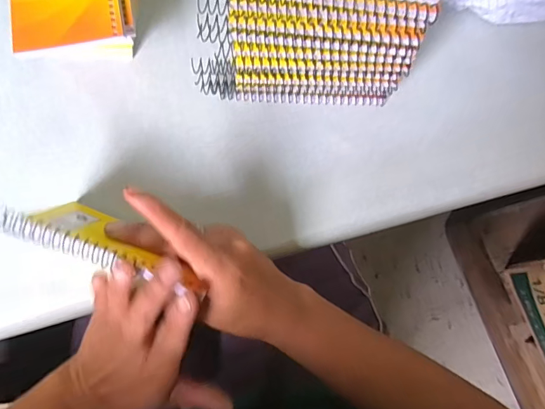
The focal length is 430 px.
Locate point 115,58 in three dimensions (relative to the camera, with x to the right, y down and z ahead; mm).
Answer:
(-141, -131, 361)

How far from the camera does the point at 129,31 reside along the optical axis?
30.8cm

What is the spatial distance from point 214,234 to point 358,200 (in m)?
0.131

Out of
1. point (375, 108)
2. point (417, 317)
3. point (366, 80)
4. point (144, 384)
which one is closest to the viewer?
point (144, 384)

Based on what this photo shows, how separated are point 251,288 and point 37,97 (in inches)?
10.03

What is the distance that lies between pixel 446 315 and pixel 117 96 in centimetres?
104.8

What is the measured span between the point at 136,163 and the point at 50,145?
7.7 cm

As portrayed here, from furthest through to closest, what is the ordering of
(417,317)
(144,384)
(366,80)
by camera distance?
(417,317) → (366,80) → (144,384)

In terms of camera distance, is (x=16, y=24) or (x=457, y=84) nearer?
(x=16, y=24)

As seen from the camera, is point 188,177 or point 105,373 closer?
point 105,373

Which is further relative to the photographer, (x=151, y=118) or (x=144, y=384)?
(x=151, y=118)

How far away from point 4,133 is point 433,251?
3.529 ft

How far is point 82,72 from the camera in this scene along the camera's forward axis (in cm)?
35.8

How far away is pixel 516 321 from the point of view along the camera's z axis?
100.9 cm

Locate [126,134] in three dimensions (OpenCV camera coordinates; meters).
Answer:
(-0.125, -0.060, 0.351)

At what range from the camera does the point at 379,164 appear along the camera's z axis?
1.193 feet

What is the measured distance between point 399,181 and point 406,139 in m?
0.040

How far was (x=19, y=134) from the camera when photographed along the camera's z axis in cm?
34.4

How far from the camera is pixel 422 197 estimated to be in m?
0.362

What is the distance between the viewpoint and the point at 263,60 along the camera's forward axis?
309 millimetres

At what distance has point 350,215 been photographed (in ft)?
1.151

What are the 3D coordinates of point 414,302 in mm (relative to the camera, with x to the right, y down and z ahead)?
(357, 244, 1157)

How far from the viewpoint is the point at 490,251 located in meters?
1.025
